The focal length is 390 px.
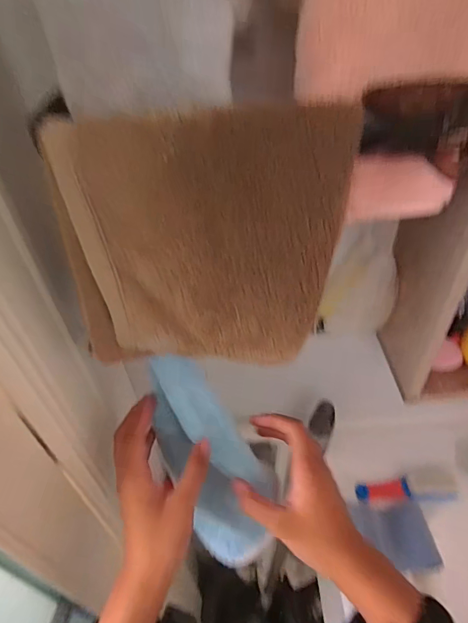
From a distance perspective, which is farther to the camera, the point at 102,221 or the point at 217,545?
the point at 217,545

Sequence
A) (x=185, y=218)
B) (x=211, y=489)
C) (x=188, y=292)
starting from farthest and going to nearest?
1. (x=211, y=489)
2. (x=188, y=292)
3. (x=185, y=218)

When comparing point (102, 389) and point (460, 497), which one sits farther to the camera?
point (460, 497)

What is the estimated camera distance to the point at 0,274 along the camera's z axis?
0.25 meters

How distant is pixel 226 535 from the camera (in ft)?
1.42

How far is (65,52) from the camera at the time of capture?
19.9cm

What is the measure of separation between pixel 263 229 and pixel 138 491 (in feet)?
0.80

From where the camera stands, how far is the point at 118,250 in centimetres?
24.5

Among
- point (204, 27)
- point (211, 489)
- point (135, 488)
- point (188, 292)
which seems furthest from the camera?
point (211, 489)

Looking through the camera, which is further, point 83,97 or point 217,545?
point 217,545

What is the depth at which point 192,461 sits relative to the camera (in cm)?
34.6

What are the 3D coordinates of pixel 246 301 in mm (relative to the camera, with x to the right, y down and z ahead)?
(9, -7, 274)

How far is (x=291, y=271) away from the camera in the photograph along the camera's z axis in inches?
9.99

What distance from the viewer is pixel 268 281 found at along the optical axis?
0.857 feet

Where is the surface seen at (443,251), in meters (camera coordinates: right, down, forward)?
(0.173, -0.049, 0.325)

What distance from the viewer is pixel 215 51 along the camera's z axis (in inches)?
7.74

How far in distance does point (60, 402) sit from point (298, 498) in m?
0.21

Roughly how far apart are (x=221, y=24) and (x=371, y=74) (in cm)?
8.0

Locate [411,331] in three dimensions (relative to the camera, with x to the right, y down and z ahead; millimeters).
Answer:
(179, 20, 396)

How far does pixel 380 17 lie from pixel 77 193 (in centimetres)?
17.7

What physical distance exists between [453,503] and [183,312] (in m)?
0.60

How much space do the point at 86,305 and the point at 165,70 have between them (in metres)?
0.16

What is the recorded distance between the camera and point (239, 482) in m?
0.36
